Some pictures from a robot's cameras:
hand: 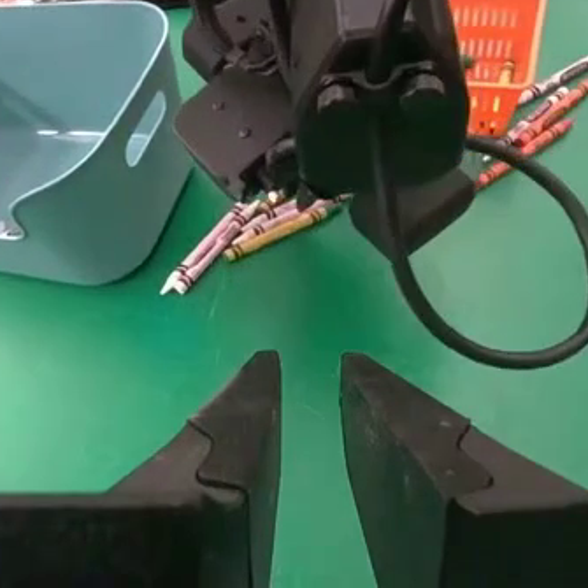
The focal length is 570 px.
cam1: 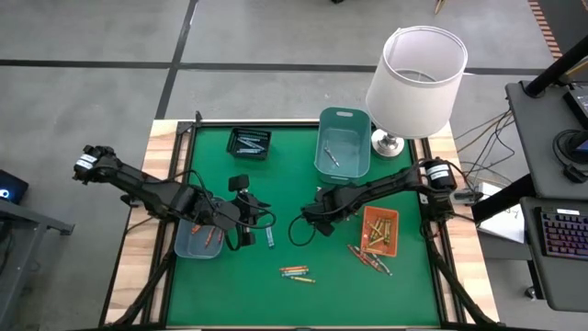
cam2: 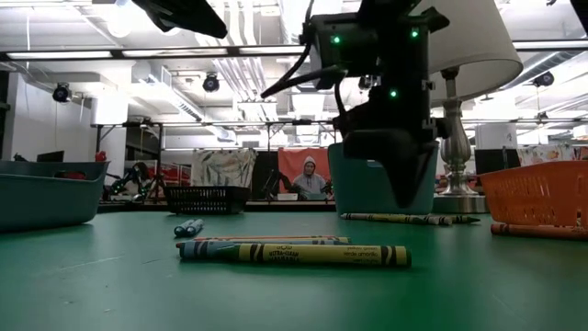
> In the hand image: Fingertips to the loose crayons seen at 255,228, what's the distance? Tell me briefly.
approx 0.300 metres
